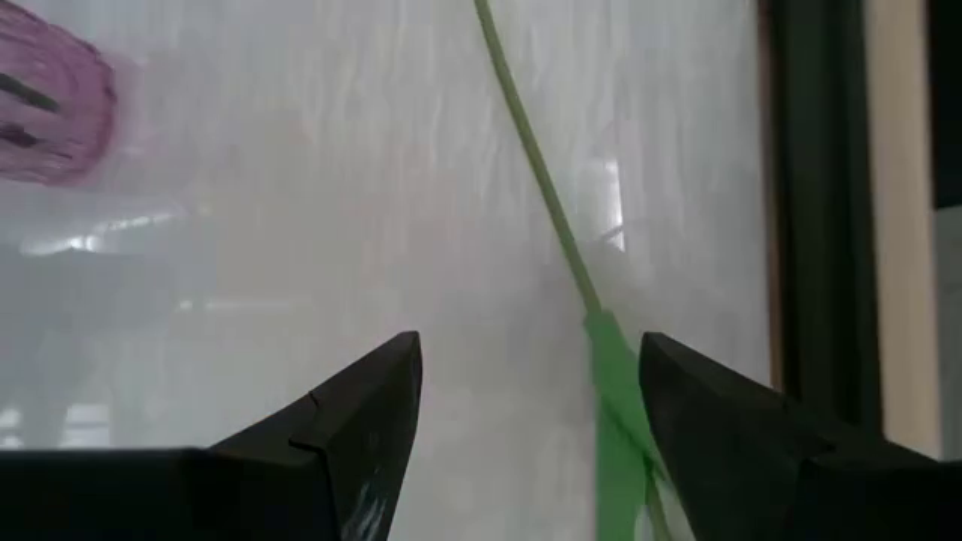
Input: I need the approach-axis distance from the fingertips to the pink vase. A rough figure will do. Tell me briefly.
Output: Roughly 101 millimeters ahead of the tips.
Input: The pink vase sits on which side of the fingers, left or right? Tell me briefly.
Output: The pink vase? left.
